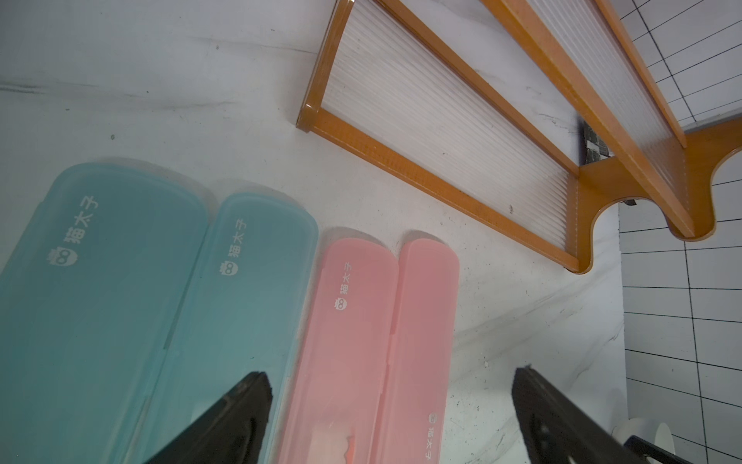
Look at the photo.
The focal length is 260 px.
Operator: To line up with the gripper, should the teal cases at [160, 301] travel right or left across the picture? Answer in JSON.
Robot: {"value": "right"}
Operator: After a forward step of 4 cm, would the gripper's fingertips sit short of the teal cases at [160, 301]? Answer in JSON.
Robot: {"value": true}
Operator: would sliding the gripper to the right take it further from the pink cases at [362, 320]? Answer in JSON.
Robot: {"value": true}
Operator: Relative to the teal cases at [160, 301], is the pink cases at [362, 320] closer to or farther from the camera? Answer in JSON.
Robot: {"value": "farther"}
